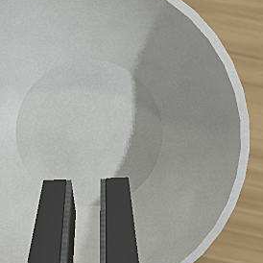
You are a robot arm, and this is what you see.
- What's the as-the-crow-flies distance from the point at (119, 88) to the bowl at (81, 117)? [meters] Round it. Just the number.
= 0.02
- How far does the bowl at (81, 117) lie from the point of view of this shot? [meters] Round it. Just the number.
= 0.20
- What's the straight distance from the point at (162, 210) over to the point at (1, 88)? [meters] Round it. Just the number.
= 0.08
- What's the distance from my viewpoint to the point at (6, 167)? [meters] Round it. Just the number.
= 0.20
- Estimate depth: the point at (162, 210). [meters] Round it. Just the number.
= 0.19
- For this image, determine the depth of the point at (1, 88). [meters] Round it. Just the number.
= 0.19
